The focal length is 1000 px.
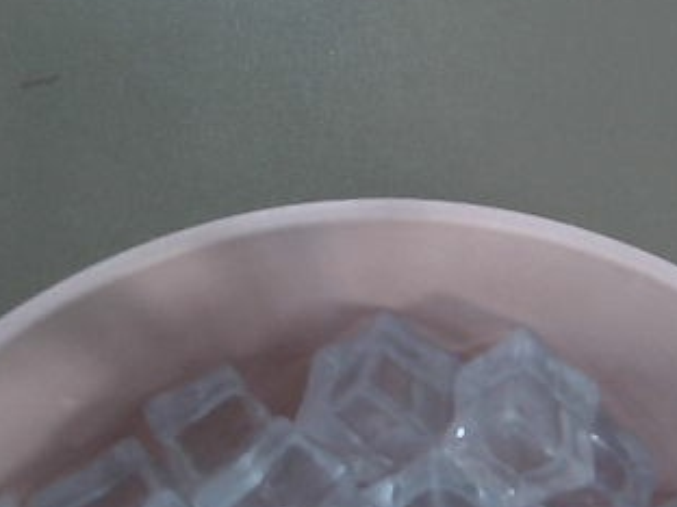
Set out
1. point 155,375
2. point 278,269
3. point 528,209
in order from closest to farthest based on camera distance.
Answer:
point 278,269, point 155,375, point 528,209

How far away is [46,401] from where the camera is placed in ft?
0.570

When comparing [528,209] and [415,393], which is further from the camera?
[528,209]

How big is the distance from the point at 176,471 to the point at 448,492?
5.2 cm

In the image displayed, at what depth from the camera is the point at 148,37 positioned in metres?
0.275

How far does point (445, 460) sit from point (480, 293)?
0.033 meters

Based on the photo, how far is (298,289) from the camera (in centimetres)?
17.6

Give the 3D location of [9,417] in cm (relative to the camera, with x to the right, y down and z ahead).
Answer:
(-5.5, 2.7, 16.9)

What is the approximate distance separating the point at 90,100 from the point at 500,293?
0.143 m

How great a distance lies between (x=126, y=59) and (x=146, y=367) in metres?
0.117

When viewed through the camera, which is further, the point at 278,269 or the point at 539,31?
the point at 539,31

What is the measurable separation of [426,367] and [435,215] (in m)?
0.039

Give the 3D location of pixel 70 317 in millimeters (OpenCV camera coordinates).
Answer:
(-41, 10, 156)

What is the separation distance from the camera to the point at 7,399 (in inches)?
6.45

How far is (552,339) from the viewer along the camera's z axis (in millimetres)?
181

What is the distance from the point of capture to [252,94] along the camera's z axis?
271 millimetres

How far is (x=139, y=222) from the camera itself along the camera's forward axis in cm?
26.0

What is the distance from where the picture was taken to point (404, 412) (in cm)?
18.6

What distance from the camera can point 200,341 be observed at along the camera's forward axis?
7.27 inches

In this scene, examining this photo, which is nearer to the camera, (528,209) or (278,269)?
(278,269)

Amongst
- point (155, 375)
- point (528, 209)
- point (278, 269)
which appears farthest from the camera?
point (528, 209)

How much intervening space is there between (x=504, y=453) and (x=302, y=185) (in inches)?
4.13

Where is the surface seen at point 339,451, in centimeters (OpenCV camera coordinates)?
(0.0, 3.7, 18.8)
